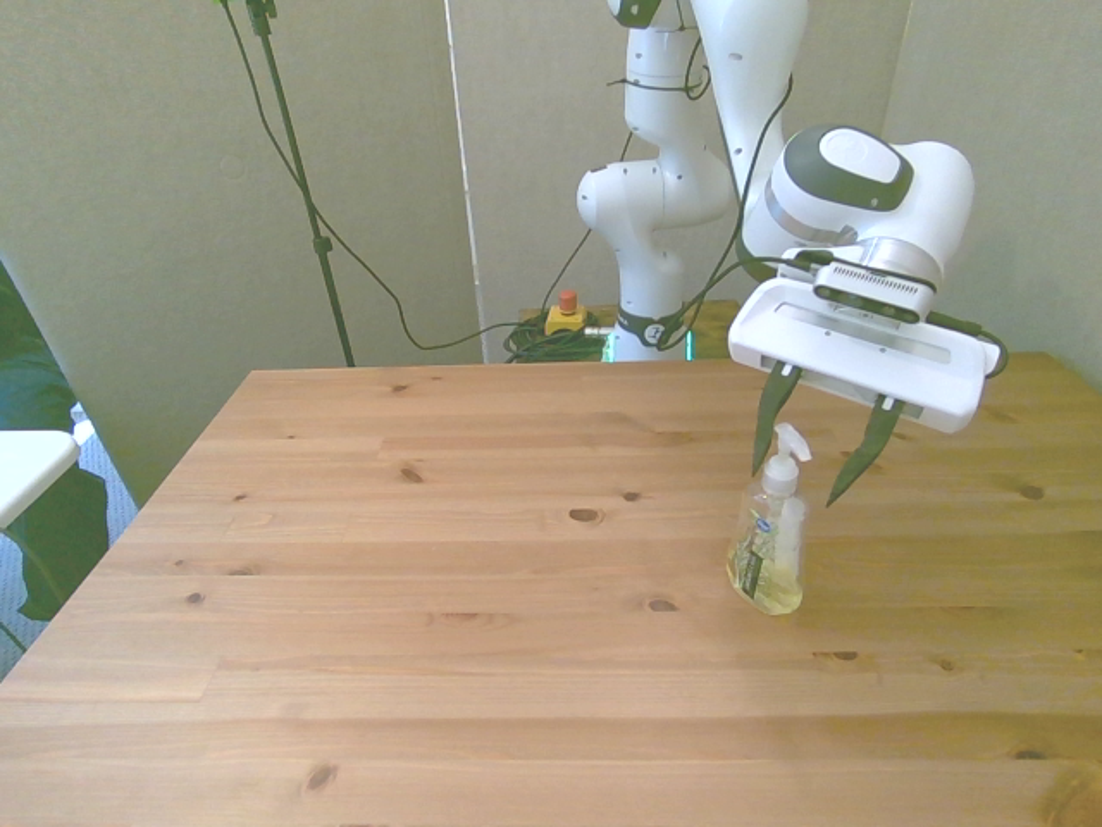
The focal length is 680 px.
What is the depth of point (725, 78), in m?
0.70
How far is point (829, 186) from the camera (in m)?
0.57
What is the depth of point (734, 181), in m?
0.74
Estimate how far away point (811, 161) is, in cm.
57.4
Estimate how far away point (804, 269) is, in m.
0.58
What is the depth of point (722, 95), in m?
0.72
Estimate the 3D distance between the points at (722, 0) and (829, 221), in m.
0.26
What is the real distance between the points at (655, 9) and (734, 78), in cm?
17.7
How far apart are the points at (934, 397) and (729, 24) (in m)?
0.41
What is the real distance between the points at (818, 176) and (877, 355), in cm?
16.0
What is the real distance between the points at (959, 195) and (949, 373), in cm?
16.9
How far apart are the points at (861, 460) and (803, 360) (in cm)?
9.6
